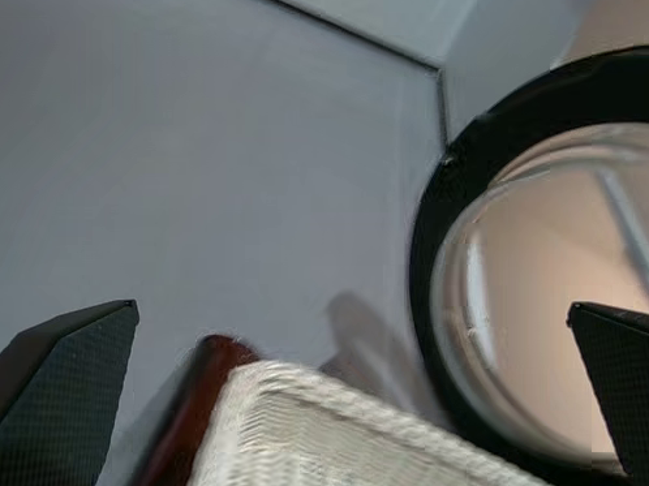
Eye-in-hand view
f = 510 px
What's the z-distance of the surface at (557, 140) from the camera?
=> 42.2 cm.
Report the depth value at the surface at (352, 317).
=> 88.4 cm.
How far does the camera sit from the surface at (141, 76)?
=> 112.8 cm.
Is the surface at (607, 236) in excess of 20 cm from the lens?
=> Yep.
